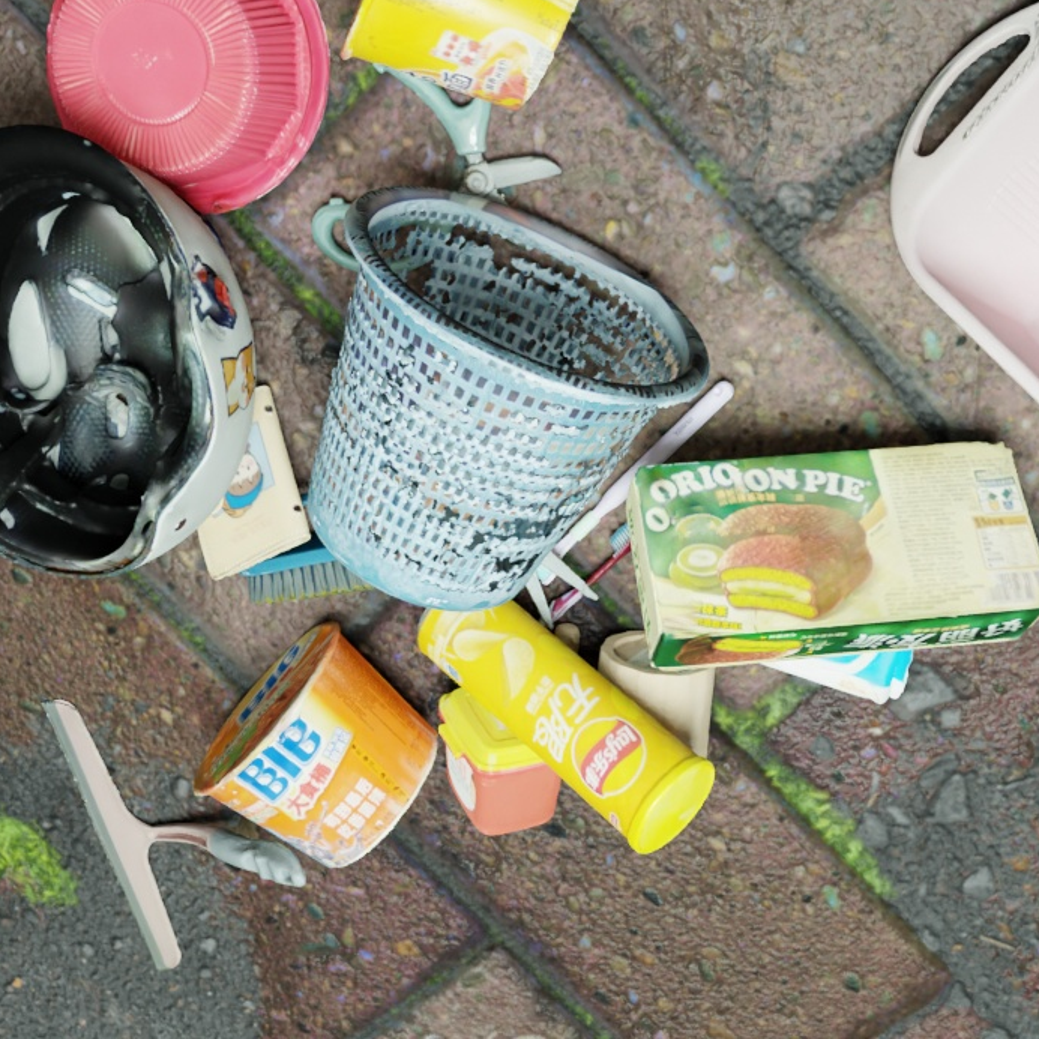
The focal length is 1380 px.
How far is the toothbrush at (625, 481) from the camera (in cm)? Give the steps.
Edges: (722, 379), (560, 577)
True size parallel to the image plane ≈ 17.3 cm
Size in the image = √((722 − 560)² + (577 − 379)²) = 256 px
Depth = focal length × true size ÷ size in the image = 1380 × 17.3 ÷ 256 = 93.3 cm
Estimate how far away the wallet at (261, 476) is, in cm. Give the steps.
Edges: (256, 386), (302, 545)
True size parallel to the image plane ≈ 11.4 cm
Size in the image = √((302 − 256)² + (545 − 386)²) = 166 px
Depth = focal length × true size ÷ size in the image = 1380 × 11.4 ÷ 166 = 94.8 cm
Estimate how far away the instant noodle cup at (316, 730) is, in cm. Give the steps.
Edges: (337, 624), (204, 796)
True size parallel to the image plane ≈ 15.2 cm
Size in the image = √((337 − 204)² + (796 − 624)²) = 217 px
Depth = focal length × true size ÷ size in the image = 1380 × 15.2 ÷ 217 = 96.7 cm
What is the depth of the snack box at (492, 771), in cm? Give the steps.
Edges: (438, 705), (554, 815)
True size parallel to the image plane ≈ 11.2 cm
Size in the image = √((554 − 438)² + (815 − 705)²) = 160 px
Depth = focal length × true size ÷ size in the image = 1380 × 11.2 ÷ 160 = 96.6 cm
